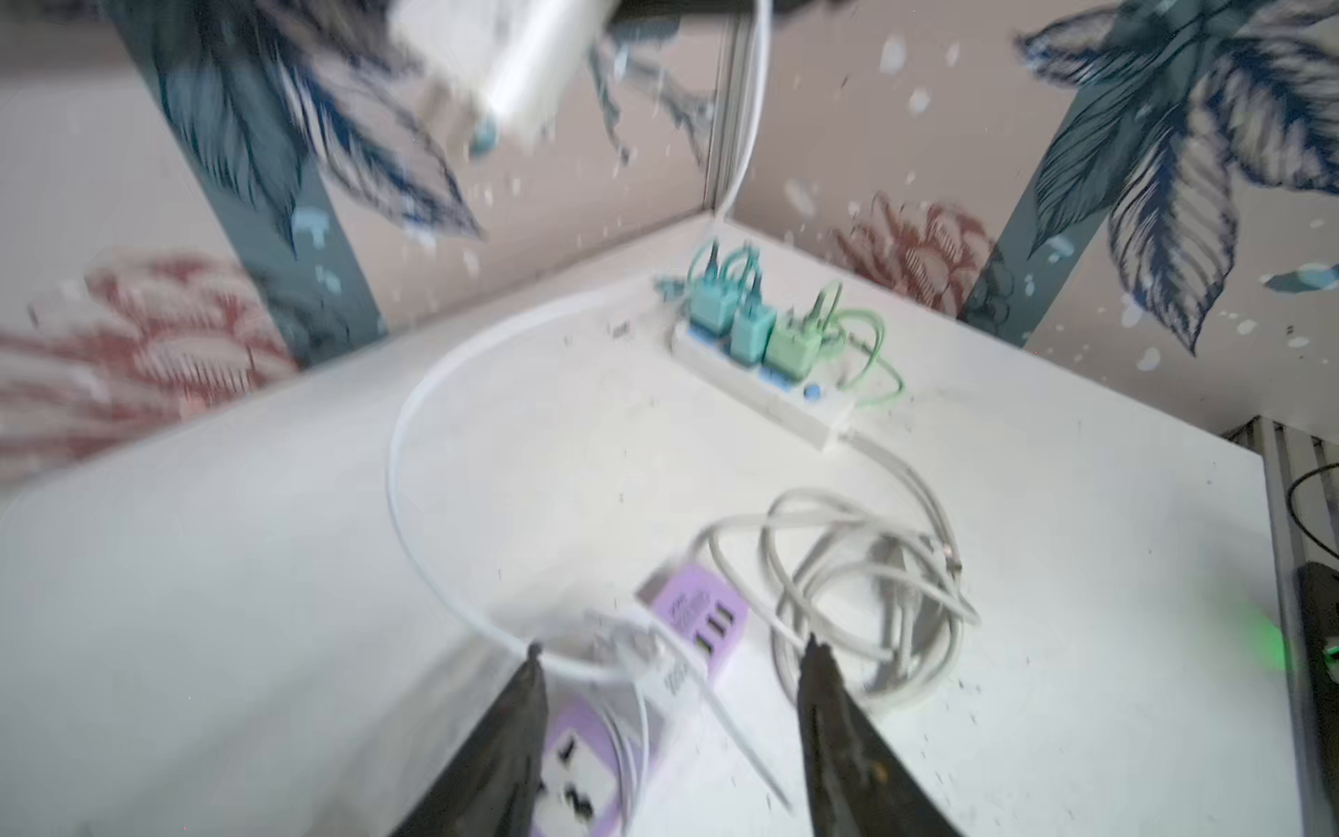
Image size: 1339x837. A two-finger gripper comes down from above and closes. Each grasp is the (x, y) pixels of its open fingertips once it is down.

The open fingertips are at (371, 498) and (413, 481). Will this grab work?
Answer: Yes

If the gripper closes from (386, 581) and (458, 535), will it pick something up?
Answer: No

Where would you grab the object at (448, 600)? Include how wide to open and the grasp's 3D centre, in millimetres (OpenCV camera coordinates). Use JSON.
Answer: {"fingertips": [[371, 506], [413, 492]], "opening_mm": 28, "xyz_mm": [-203, 62, 348]}

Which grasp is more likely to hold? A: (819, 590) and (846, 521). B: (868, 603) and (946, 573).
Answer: B

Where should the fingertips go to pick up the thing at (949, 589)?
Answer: [[886, 623], [973, 594]]

